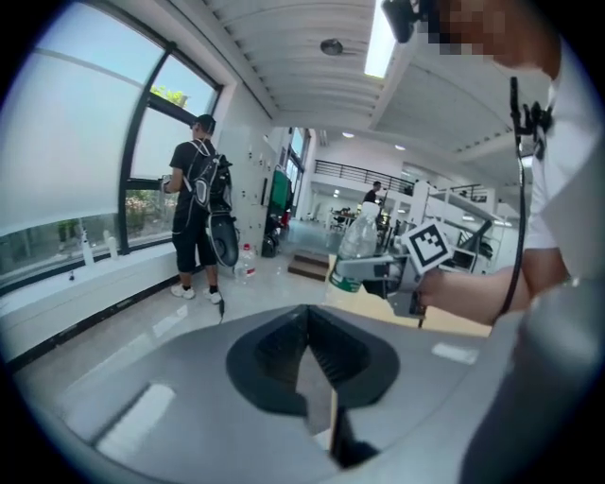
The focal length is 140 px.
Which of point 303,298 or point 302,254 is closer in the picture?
point 303,298

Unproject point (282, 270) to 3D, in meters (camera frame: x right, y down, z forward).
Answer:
(-0.351, 0.498, 2.096)

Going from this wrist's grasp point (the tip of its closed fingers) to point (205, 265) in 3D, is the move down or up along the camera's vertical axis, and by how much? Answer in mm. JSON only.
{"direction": "down", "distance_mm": 208}

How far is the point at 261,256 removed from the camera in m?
2.389

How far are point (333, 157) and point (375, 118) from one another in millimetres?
3020

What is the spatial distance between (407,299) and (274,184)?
2806 millimetres

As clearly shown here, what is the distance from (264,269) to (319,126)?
255.8 cm

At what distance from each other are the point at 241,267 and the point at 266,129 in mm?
2369

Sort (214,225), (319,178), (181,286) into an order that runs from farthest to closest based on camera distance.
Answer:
(319,178), (181,286), (214,225)

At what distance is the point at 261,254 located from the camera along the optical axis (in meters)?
2.416

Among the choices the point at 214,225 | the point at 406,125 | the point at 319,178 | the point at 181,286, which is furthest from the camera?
the point at 319,178

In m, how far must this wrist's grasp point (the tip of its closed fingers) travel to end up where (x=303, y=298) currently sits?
1.594

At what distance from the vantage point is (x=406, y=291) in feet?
0.655

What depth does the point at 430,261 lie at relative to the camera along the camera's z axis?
0.580 feet

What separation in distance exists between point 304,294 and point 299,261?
0.758m

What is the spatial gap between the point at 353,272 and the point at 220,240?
1.094m

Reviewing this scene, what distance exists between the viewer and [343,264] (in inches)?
9.07

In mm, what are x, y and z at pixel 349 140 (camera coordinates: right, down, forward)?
(1524, -3399, 4271)

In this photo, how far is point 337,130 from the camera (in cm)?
212.4

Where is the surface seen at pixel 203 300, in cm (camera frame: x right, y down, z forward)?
(-98.3, 60.4, 114.1)

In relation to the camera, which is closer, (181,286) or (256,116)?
(181,286)

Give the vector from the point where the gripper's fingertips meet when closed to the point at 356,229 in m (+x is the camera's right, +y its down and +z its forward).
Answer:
(0.084, -0.069, 0.136)

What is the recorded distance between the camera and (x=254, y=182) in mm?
1664

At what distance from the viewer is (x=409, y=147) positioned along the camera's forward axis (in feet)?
6.371

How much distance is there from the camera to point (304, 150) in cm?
454.1

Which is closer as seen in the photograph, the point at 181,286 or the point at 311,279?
the point at 181,286

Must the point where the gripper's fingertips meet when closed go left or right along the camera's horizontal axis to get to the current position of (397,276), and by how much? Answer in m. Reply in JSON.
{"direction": "right", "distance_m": 0.141}
